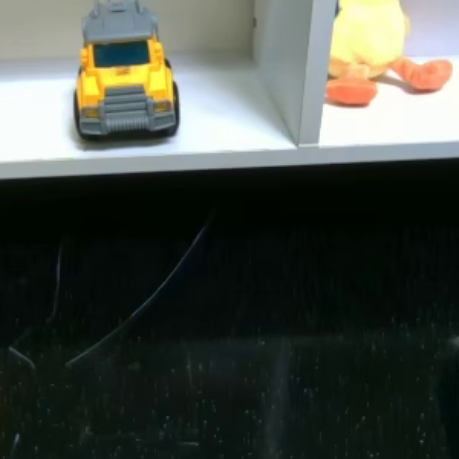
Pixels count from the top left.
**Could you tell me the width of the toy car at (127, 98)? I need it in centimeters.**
5.2 cm.

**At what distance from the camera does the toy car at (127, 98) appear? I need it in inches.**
10.8 in.

